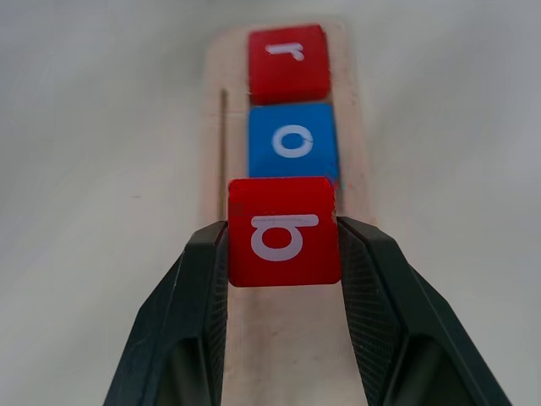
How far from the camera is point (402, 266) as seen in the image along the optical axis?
68mm

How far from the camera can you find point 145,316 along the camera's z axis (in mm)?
62

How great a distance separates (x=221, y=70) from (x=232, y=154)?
0.04 meters

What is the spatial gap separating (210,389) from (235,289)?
0.05 m

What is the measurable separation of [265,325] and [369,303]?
0.05 metres

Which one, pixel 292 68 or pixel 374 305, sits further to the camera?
pixel 292 68

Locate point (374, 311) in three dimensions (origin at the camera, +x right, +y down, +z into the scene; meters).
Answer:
(0.022, 0.022, 0.067)

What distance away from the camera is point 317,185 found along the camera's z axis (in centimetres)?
9.6

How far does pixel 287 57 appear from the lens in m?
0.12

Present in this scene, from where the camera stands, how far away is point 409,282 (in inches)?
2.54

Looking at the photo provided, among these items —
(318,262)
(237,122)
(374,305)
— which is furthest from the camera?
(237,122)

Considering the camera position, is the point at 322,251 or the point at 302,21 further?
the point at 302,21

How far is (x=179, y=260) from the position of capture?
7.5cm

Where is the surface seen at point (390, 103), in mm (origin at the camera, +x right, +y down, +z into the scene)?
(50, -40, 133)

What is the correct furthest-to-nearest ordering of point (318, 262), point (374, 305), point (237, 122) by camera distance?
point (237, 122) → point (318, 262) → point (374, 305)

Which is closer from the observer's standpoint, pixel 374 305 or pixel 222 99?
pixel 374 305

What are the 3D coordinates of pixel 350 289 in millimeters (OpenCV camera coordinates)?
(22, 23, 87)

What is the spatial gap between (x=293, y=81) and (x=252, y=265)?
0.230ft

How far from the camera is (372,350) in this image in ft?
0.23

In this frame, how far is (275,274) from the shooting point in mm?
92

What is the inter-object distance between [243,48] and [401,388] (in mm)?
130

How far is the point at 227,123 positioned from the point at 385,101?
64mm

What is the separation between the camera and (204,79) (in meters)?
0.15
